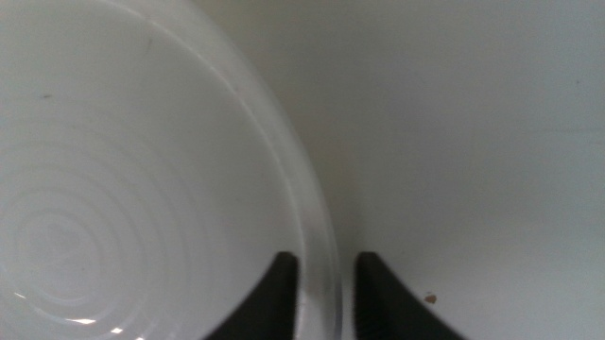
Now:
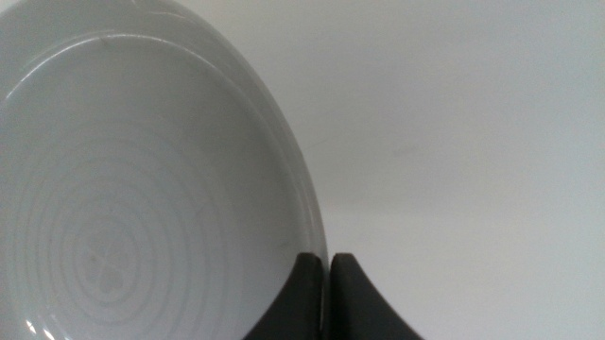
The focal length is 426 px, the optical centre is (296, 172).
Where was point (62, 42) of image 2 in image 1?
out of view
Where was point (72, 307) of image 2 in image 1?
out of view
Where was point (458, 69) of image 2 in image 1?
out of view
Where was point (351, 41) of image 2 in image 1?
out of view
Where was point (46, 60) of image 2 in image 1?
out of view
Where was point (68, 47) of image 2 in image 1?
out of view
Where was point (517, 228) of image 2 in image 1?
out of view
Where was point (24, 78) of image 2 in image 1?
out of view
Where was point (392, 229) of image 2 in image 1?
out of view
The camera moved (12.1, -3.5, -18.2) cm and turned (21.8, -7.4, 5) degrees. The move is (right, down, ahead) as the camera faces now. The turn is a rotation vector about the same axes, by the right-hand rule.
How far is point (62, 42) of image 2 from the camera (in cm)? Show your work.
Match in image 1: out of view, so can't triangulate
Depth by eye ≈ 17.2 cm
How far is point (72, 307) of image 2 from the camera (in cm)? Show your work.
Match in image 1: out of view, so can't triangulate
Depth by eye ≈ 17.3 cm
